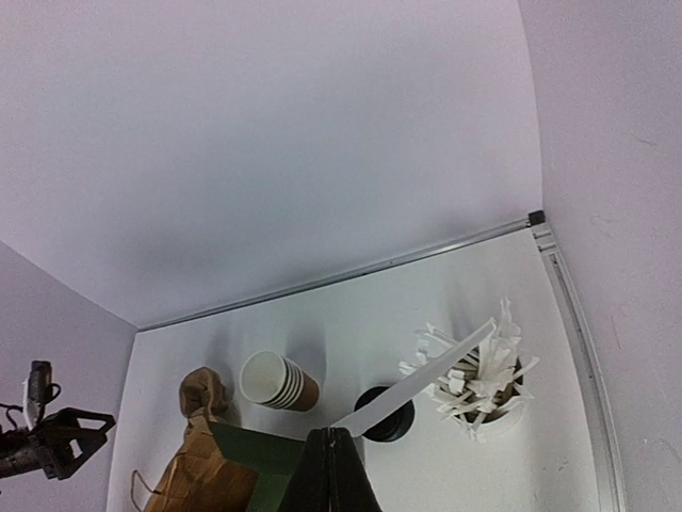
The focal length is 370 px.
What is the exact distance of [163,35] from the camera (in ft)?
1.22

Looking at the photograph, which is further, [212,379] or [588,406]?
[212,379]

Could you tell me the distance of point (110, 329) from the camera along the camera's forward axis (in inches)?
37.59

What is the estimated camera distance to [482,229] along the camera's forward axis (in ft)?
2.21

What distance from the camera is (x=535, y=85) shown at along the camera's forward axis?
41.6 cm

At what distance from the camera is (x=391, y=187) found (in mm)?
592

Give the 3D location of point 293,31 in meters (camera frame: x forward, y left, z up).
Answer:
(0.382, 0.048, 0.270)

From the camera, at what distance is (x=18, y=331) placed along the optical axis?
2.215 ft

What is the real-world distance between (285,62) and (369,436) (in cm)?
54.9

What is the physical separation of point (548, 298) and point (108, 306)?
110.1 centimetres

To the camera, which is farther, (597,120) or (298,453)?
(298,453)

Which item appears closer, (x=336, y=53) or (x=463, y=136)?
(x=336, y=53)

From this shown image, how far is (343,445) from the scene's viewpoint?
81mm

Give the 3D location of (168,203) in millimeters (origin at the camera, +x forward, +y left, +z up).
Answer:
(614, 297, 97)

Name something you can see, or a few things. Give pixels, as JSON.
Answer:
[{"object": "white paper-wrapped stick", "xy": [426, 378]}]

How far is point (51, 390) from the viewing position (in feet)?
1.18

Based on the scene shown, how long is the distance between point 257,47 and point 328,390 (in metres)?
0.56

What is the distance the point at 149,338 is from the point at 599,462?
110.0 centimetres
